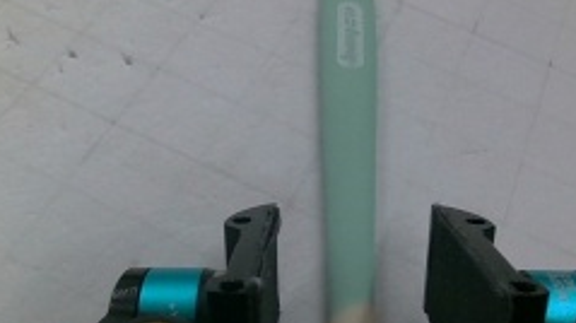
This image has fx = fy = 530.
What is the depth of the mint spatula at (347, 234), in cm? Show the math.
Physical size: about 1.1 cm
Edges: (323, 235), (374, 234)
Size in pixels = sqrt((374 - 323)^2 + (235 - 234)^2) = 51 px
Depth = focal length * physical size / size in pixels = 530 * 1.1 / 51 = 11.4 cm
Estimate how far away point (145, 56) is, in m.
0.138
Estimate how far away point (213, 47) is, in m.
0.142
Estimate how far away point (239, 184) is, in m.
0.124
